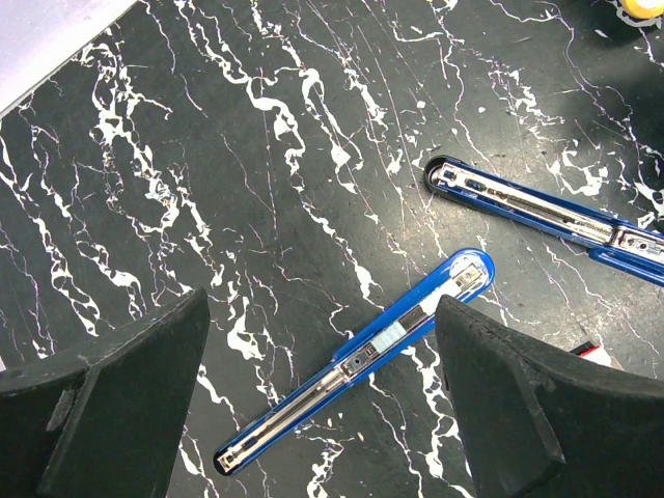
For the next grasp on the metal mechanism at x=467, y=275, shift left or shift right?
right
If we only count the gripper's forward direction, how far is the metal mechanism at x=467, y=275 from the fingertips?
4.3 in
